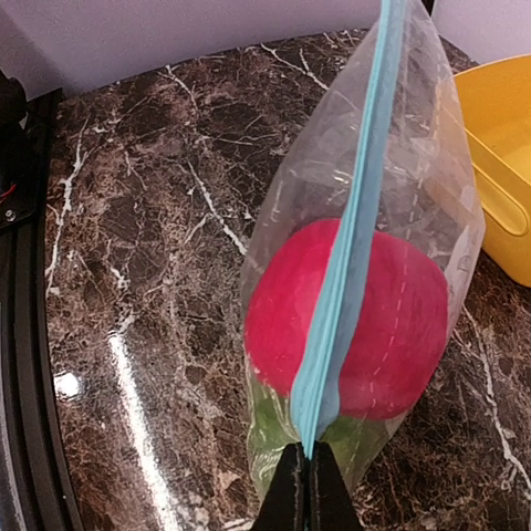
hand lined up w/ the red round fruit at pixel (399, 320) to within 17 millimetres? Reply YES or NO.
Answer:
NO
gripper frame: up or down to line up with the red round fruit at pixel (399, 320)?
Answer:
up
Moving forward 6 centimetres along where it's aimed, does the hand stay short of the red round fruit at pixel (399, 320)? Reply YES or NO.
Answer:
NO
